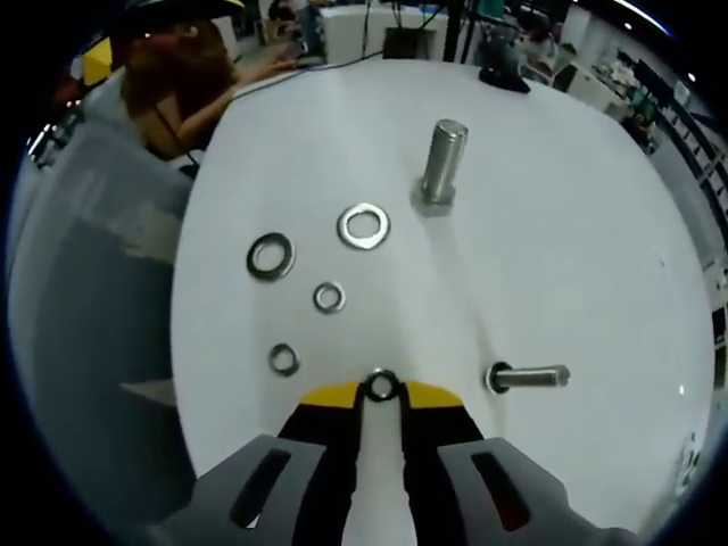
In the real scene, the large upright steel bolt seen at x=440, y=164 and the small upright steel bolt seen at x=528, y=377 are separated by 12.3 cm, point to point.
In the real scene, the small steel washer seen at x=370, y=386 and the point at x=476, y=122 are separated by 28.4 cm, point to point.
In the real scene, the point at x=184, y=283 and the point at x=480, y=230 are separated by 22.7 cm, point to point.
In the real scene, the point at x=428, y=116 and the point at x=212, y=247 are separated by 24.9 cm, point to point.
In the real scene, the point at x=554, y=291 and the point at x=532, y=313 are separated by 3.0 cm, point to point.
